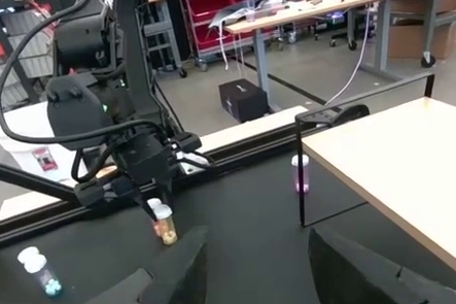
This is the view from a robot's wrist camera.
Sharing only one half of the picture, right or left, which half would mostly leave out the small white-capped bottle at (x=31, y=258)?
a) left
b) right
b)

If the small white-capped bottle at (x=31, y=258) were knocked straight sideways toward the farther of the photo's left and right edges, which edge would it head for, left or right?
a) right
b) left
a)

